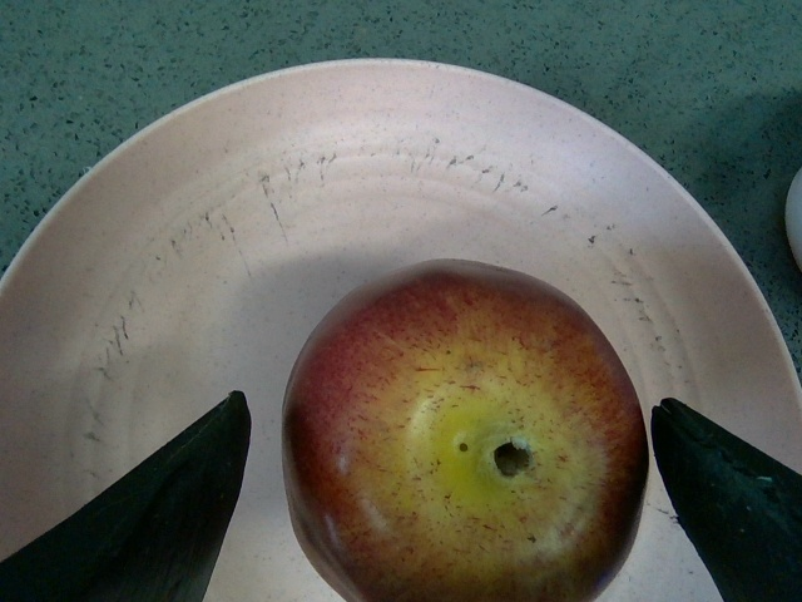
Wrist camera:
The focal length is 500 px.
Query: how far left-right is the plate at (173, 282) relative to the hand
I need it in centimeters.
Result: 8.1 cm left.
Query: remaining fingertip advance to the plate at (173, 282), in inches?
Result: Roughly 2.5 in.
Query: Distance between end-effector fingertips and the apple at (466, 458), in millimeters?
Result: About 21 mm straight-line.
